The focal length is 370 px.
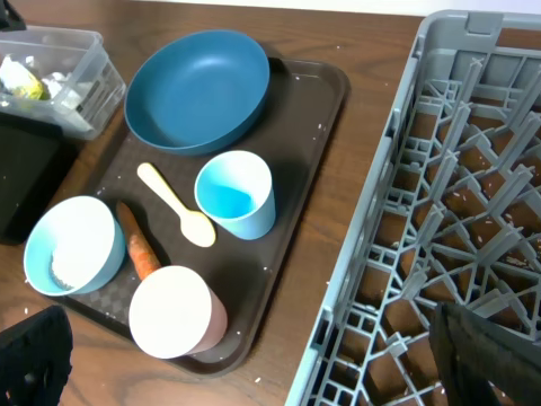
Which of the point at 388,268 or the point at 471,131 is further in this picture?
the point at 471,131

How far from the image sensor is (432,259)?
0.35 m

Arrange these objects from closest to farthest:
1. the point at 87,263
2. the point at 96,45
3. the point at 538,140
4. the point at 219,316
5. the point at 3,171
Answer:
the point at 219,316 → the point at 538,140 → the point at 87,263 → the point at 96,45 → the point at 3,171

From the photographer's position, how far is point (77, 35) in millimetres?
501

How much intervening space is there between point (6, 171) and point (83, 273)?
0.844 ft

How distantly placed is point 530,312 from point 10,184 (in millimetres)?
659

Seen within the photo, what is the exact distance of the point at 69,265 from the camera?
1.410ft

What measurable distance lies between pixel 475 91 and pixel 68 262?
0.52 metres

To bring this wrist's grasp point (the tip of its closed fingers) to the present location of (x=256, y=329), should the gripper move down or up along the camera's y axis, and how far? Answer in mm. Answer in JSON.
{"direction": "down", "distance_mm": 92}

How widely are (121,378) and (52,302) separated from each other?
13.9 centimetres

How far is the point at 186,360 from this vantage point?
37.1 centimetres

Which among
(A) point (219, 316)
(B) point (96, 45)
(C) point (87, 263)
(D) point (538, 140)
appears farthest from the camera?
(B) point (96, 45)

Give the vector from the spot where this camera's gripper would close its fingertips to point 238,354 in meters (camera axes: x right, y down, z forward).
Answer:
(-0.025, 0.115, 0.264)

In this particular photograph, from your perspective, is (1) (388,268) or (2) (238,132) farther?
(2) (238,132)

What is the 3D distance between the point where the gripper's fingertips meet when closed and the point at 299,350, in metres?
0.29

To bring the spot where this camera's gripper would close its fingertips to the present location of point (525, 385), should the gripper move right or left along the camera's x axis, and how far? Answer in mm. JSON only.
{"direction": "right", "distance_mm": 50}

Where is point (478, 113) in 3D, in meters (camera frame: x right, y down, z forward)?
(0.227, -0.098, 0.416)

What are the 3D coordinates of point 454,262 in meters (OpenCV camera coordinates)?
(0.173, 0.056, 0.357)

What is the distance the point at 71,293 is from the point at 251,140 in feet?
0.92

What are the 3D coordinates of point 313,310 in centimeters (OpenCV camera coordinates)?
(4.3, 10.8, 37.1)

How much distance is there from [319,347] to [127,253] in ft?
0.87

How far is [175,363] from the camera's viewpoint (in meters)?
0.37

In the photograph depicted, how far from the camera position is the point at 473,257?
349mm

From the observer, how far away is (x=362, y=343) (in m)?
0.34

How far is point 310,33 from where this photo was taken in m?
0.54

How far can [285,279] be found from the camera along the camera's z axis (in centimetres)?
39.0

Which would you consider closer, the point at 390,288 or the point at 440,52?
the point at 390,288
